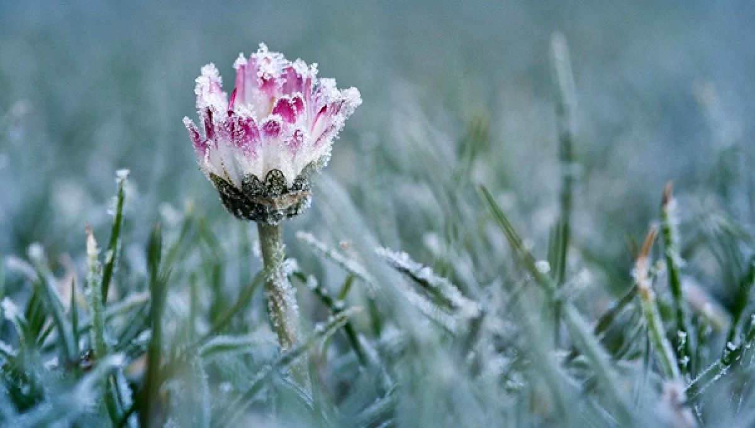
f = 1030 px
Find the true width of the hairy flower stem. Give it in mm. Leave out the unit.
2
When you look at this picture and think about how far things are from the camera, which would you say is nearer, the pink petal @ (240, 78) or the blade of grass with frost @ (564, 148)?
pink petal
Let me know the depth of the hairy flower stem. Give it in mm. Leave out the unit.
91
